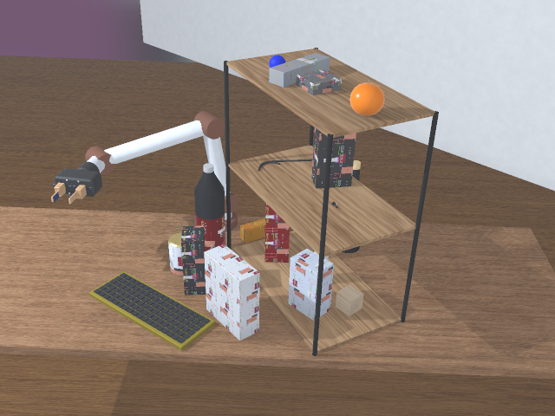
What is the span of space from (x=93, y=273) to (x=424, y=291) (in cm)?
97.5

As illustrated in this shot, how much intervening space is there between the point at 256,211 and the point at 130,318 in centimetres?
222.7

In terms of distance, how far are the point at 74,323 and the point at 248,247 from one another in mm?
579

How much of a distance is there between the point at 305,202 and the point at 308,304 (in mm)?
279

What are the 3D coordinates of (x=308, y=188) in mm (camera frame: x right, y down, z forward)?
(83, -53, 1757)

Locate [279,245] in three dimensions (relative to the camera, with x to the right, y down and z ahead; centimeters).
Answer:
(0.7, 11.3, 194.3)

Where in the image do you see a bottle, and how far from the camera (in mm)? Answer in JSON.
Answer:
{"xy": [210, 208], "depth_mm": 1879}

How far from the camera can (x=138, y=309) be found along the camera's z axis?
1758 mm

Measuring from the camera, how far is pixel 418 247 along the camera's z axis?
2078mm

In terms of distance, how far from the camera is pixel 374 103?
4.541 feet

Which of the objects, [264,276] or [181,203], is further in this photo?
[181,203]

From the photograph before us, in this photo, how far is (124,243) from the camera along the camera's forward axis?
6.743 feet

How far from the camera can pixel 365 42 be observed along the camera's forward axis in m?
4.855

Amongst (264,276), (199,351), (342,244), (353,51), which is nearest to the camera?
(342,244)

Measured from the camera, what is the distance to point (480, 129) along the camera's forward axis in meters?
4.456

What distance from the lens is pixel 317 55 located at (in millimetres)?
1659

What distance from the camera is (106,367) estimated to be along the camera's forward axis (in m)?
2.798
